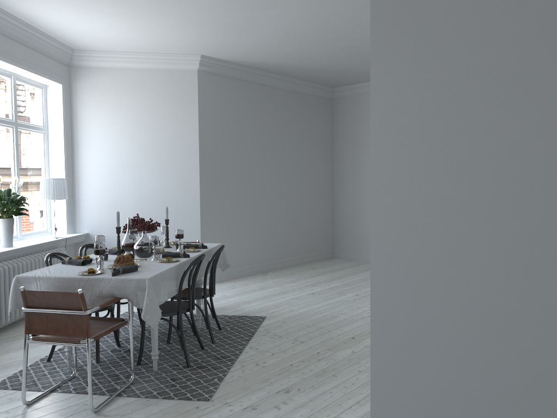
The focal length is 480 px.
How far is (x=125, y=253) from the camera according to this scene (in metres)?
4.05

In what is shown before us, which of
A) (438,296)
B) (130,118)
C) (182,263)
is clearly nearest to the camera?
(438,296)

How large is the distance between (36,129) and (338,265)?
5.37 metres

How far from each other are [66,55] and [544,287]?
671cm

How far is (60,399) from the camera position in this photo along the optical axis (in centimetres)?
340

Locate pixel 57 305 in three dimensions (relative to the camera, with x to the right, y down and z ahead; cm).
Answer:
(-146, 64, 318)

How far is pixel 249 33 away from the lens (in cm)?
593

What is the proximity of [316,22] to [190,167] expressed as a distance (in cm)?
276

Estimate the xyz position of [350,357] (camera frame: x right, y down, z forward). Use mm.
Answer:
(616, 1277, 4156)

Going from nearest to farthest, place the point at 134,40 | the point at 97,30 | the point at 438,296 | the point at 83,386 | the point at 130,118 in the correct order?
the point at 438,296 < the point at 83,386 < the point at 97,30 < the point at 134,40 < the point at 130,118

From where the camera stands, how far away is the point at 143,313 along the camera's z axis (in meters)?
3.35

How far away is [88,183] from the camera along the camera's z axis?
6.81 metres

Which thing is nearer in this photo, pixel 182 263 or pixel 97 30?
pixel 182 263

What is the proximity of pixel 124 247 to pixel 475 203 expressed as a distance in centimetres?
377

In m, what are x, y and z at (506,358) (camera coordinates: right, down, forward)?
(0.63, 0.41, 1.33)

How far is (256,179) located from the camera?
315 inches

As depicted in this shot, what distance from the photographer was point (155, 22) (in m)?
5.49

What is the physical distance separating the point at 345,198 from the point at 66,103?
525 cm

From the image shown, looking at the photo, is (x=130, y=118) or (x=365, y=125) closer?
(x=130, y=118)

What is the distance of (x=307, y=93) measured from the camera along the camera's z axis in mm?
8920

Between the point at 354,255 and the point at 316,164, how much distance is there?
1908 millimetres

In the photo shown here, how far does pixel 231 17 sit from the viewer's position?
5.36 metres
